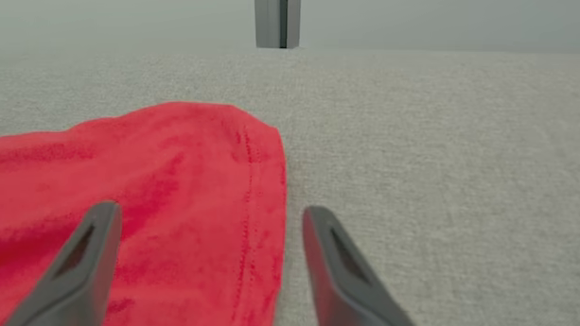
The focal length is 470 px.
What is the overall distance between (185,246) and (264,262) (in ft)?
0.106

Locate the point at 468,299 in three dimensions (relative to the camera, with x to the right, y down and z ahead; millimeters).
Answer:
(66, 51, 180)

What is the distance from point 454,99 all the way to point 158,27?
0.508m

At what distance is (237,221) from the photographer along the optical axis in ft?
0.619

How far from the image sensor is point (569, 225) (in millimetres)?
214

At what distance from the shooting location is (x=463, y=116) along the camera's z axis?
28.8 cm

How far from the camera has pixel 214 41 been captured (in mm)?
681

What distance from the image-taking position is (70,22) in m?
0.691

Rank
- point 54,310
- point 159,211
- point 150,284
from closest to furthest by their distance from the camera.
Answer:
point 54,310 < point 150,284 < point 159,211

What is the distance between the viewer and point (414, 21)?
65.0 centimetres

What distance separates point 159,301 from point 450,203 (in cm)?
13.9

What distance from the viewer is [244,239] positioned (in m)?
0.184

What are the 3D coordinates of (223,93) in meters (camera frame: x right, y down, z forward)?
(-0.045, -0.047, 0.312)

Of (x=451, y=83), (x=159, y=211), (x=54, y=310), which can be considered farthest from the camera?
(x=451, y=83)

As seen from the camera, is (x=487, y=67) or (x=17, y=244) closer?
(x=17, y=244)

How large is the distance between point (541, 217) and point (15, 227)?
0.227 m

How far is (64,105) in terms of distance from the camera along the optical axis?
29.8 cm

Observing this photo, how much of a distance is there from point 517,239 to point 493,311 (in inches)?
1.65

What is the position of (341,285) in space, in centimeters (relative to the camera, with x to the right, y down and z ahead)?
(0.9, 2.2, 8.5)

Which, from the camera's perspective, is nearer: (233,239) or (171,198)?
(233,239)

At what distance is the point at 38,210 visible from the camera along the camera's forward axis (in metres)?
0.185

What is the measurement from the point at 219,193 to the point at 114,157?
0.246 ft
